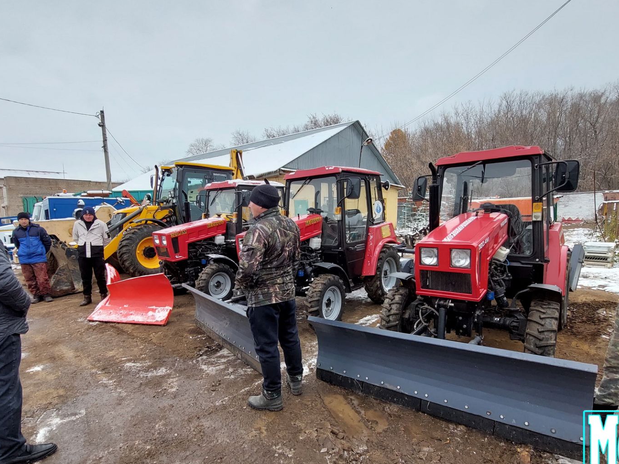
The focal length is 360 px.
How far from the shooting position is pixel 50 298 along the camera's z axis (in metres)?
7.50

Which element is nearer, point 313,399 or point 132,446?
point 132,446

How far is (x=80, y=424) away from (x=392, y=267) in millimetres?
4908

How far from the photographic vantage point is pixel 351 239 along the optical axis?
5.34 meters

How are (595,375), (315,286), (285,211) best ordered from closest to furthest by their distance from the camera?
1. (595,375)
2. (315,286)
3. (285,211)

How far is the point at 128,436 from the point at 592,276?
9106 millimetres

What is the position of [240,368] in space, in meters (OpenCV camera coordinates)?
(-0.75, 1.49, 3.81)

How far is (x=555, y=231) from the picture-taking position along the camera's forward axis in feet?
13.0

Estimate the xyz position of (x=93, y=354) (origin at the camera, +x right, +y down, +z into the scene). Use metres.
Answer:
(-2.69, 1.54, 4.39)

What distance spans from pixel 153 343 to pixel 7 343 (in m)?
2.45

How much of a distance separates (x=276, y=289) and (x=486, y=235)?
1.86m

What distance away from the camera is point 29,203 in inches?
1232

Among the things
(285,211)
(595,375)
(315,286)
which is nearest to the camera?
(595,375)

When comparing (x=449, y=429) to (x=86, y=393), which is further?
(x=86, y=393)

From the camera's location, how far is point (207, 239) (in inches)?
252

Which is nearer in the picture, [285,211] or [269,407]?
[269,407]

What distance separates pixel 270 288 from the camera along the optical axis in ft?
9.46

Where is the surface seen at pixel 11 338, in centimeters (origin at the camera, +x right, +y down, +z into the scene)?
(-199, 72, 237)

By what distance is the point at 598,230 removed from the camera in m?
15.1

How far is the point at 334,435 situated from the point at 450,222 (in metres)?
2.39

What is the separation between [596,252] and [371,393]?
9080 millimetres

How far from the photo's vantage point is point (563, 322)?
374cm

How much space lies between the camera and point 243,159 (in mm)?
20360
